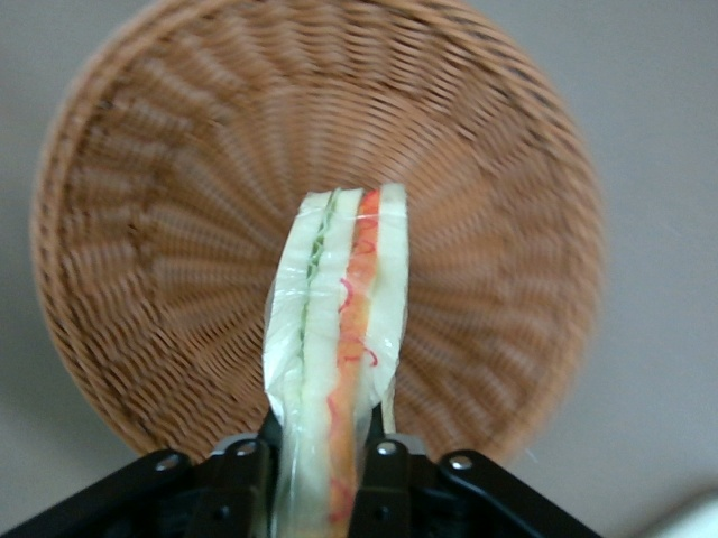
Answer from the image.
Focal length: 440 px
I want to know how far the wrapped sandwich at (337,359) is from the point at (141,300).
19 cm
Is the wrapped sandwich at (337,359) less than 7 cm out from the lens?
no
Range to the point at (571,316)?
22 cm
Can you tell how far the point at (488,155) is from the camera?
24 cm
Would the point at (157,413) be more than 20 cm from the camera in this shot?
yes
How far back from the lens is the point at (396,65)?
22 cm
